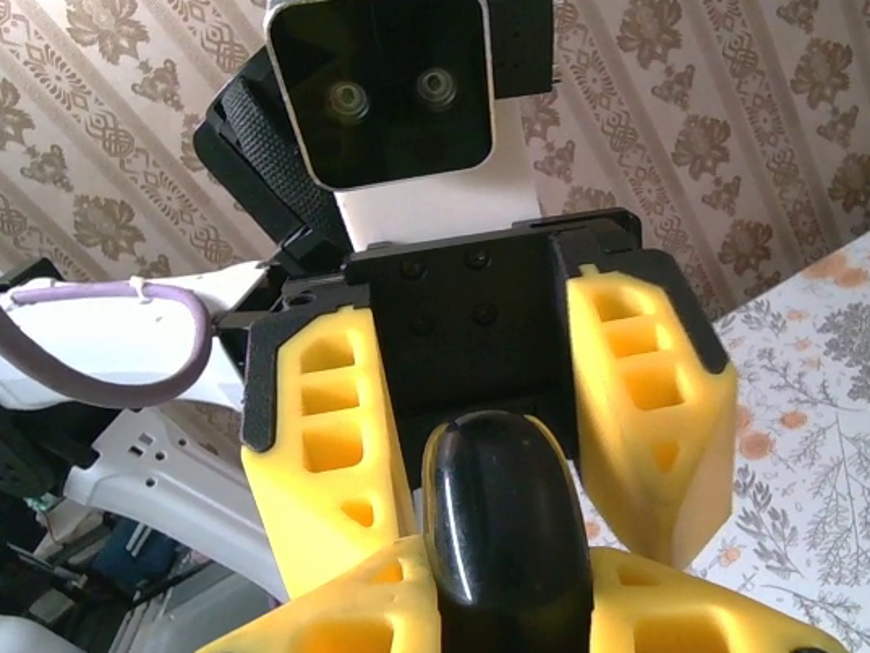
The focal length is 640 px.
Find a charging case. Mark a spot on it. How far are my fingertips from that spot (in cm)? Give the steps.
Where the fingertips would meet: at (514, 579), depth ≈ 9.3 cm
Charging case: at (506, 533), depth ≈ 7.5 cm
Forward = object depth - fingertip depth = 7.5 - 9.3 = -1.8 cm
Right of the fingertips ≈ -0.1 cm
Down from the fingertips ≈ -1.2 cm
Straight-line distance = √(forward² + right² + down²) = √((-1.8)² + (-0.1)² + (-1.2)²) = 2.2 cm
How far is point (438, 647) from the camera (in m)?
0.069
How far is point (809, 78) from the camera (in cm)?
66.3
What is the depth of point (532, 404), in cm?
16.6
